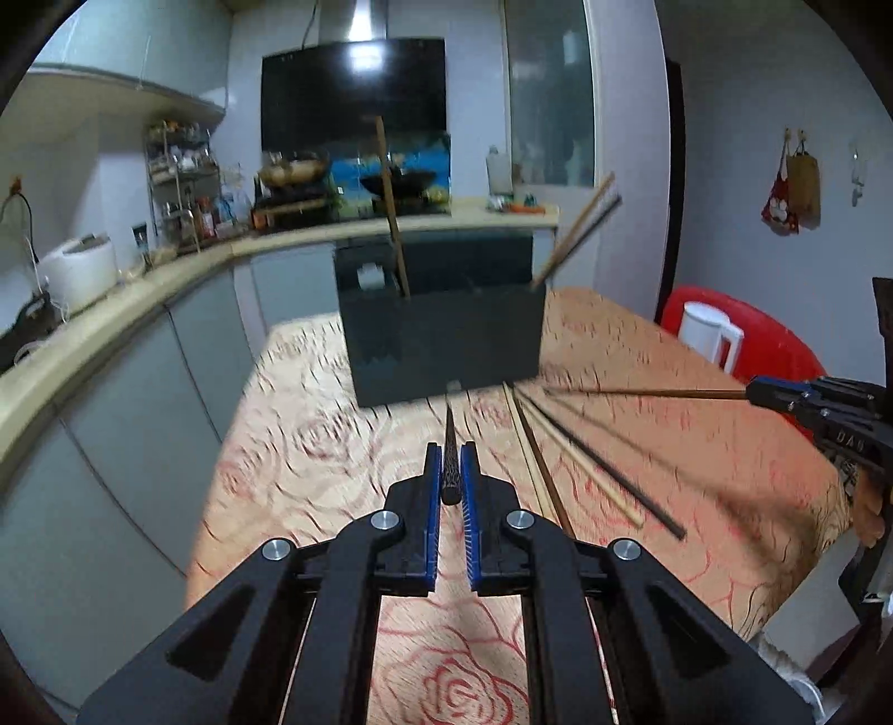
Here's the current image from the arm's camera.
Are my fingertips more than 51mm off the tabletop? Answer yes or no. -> yes
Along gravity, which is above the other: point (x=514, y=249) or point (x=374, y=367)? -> point (x=514, y=249)
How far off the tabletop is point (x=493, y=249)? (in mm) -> 146mm
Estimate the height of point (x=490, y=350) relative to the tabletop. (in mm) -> 48mm
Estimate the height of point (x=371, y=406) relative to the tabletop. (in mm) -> 0mm
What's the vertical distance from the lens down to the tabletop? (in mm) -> 216mm
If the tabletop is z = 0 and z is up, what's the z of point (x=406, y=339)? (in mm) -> 75mm
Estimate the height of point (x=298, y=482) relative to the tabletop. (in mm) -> 0mm
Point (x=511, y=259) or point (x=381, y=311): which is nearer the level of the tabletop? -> point (x=381, y=311)
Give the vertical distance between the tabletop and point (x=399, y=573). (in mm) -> 144mm
